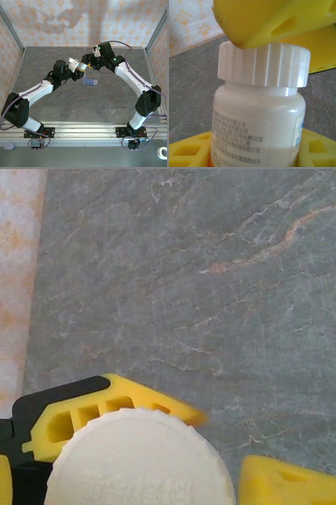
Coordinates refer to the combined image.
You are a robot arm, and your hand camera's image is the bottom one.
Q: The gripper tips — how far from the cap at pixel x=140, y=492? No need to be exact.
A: 1 cm
